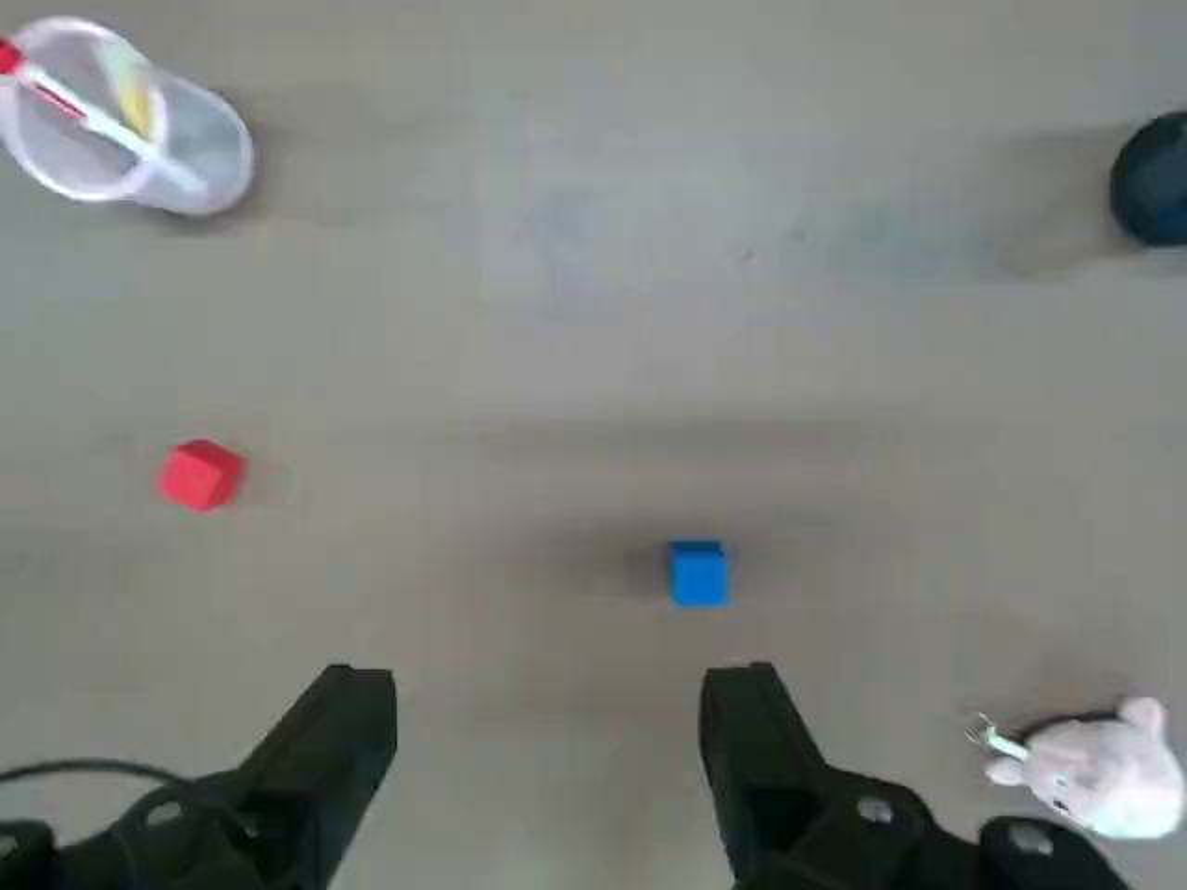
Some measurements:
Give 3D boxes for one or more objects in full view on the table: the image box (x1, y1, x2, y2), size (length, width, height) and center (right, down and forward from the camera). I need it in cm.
1. blue cube: [668, 540, 727, 608]; [3.7, 3.6, 3.7]; [7.0, 8.5, 49.0] cm
2. red cube: [160, 439, 245, 512]; [4.0, 3.6, 3.4]; [-26.9, 2.0, 49.6] cm

